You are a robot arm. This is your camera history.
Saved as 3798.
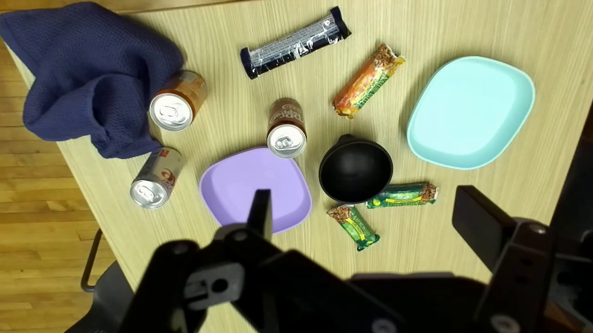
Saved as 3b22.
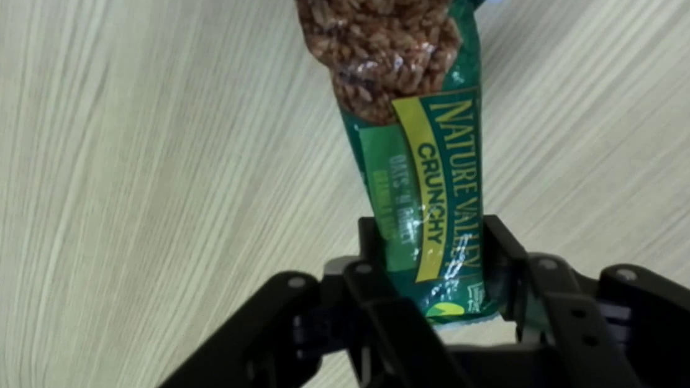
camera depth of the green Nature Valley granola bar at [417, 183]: 14.6 cm
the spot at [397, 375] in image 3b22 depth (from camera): 8.2 cm
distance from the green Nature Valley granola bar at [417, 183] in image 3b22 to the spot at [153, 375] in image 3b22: 33.7 cm
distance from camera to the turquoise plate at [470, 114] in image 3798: 56.7 cm
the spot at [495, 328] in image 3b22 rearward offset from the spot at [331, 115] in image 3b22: 7.1 cm
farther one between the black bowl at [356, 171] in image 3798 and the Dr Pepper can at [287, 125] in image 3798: The black bowl
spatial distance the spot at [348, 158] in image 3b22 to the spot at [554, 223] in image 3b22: 12.2 cm
